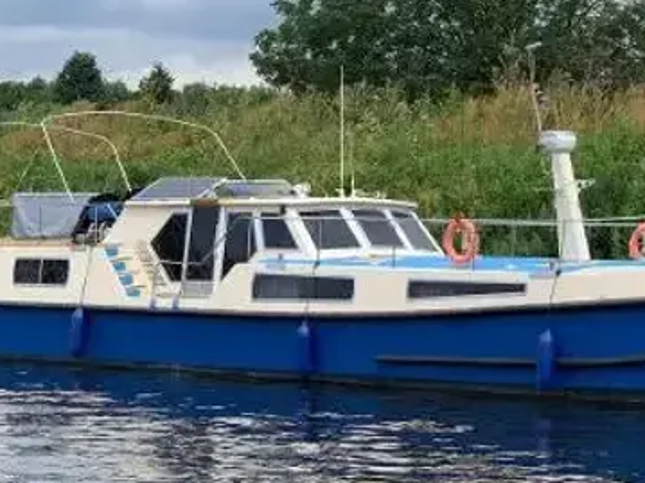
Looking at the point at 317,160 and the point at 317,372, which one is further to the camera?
the point at 317,160

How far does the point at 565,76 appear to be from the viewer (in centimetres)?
3710

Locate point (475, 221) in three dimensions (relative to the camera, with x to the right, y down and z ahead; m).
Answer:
(1.84, -0.24, 21.45)

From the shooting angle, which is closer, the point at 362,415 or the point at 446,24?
the point at 362,415

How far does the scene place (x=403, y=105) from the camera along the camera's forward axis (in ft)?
117

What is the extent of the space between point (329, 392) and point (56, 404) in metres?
3.24

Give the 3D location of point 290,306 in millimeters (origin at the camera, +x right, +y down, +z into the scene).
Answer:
(-401, 801, 22124)

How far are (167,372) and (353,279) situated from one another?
3378 mm

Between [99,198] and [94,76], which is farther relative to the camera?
[94,76]

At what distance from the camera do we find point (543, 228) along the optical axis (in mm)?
26419

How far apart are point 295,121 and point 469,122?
543 cm

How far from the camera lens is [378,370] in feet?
70.3

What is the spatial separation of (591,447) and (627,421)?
195 cm

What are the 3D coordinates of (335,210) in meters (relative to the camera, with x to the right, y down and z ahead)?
(0.16, -0.39, 23.04)

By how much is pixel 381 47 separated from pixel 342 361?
31.4 m

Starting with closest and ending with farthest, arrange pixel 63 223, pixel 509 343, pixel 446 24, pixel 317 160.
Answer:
pixel 509 343
pixel 63 223
pixel 317 160
pixel 446 24

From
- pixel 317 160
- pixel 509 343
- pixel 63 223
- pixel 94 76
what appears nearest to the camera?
pixel 509 343

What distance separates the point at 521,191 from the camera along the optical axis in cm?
2801

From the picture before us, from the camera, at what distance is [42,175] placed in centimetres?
3746

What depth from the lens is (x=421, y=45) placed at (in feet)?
170

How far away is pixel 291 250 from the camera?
22.7 m

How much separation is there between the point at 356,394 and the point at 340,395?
0.25 metres

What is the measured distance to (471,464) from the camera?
52.7 feet
